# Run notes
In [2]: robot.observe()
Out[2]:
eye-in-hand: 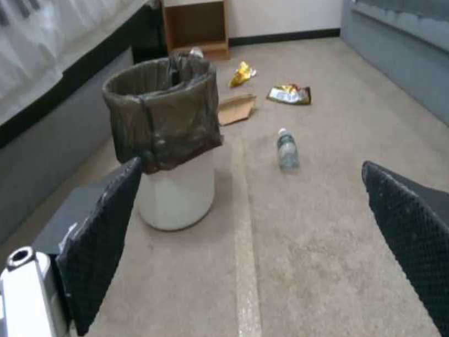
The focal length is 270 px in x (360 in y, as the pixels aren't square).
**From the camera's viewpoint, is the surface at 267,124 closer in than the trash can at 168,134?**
No

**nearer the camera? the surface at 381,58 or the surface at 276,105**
surface at 276,105

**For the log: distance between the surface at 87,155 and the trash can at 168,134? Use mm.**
537

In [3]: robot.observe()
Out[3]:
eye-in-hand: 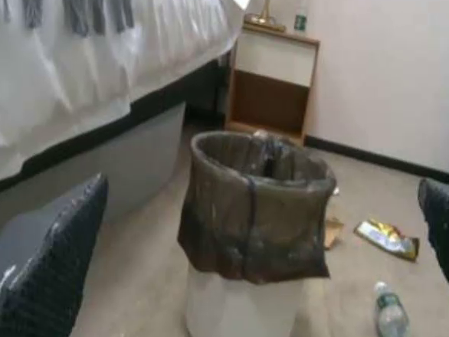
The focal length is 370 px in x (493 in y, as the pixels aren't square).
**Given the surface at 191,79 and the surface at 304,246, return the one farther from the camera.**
surface at 191,79

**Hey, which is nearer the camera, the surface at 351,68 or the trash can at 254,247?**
trash can at 254,247

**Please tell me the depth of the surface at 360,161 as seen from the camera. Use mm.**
1935

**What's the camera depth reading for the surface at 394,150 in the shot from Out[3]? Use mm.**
1909

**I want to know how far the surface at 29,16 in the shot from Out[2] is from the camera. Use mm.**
568

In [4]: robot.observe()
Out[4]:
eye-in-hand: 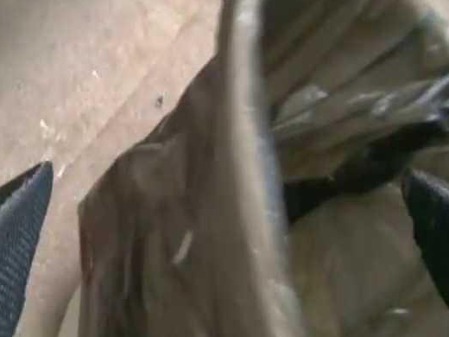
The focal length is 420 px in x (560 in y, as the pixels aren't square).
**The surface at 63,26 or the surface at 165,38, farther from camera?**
surface at 165,38

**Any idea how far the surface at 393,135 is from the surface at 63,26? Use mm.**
290

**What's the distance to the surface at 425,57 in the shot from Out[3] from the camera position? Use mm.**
1789

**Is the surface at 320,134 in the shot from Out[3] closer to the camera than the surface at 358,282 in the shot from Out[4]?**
No

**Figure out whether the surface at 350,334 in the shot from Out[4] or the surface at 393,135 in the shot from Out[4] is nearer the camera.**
surface at 393,135 in the shot from Out[4]

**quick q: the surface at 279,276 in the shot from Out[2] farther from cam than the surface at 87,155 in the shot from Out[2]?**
No

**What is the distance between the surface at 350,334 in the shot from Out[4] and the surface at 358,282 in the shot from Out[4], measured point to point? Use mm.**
28

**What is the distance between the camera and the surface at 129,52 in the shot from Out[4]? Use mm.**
425

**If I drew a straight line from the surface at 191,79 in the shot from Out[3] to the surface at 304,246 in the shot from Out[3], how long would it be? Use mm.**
864

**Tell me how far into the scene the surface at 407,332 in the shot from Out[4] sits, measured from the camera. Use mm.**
278

